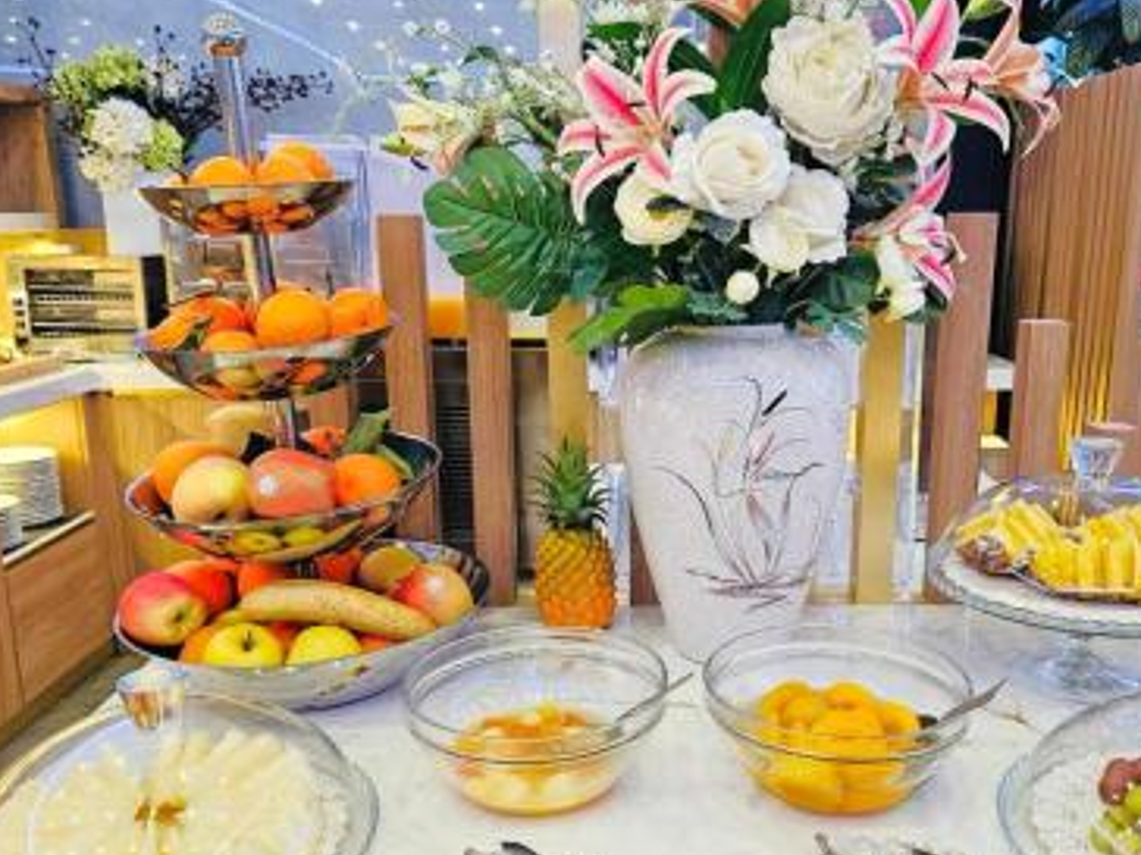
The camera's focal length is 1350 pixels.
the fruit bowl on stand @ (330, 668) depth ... 1.21 meters
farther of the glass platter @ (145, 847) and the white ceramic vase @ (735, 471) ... the white ceramic vase
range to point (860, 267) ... 1.24 meters
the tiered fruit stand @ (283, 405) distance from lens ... 1.32 meters
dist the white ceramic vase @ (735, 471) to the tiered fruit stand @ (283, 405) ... 0.45 meters
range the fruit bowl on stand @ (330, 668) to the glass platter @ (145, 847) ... 0.28 meters
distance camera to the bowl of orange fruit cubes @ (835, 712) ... 1.09 meters
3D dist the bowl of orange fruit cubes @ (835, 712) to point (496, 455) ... 0.53 meters
